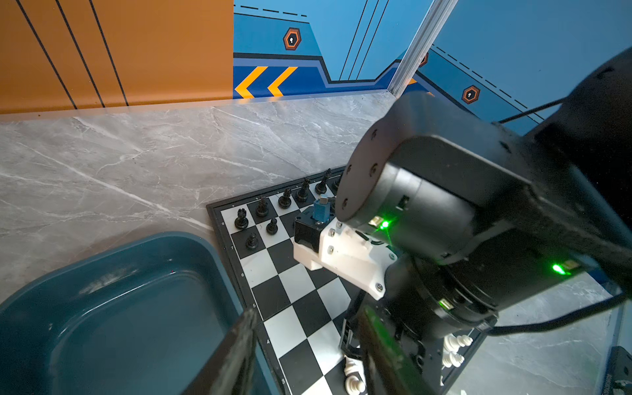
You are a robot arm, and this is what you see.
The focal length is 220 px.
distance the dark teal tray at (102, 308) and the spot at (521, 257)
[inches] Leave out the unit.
13.5
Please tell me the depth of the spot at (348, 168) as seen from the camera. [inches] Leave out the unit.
5.6
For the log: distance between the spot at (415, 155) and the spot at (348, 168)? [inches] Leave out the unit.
2.2
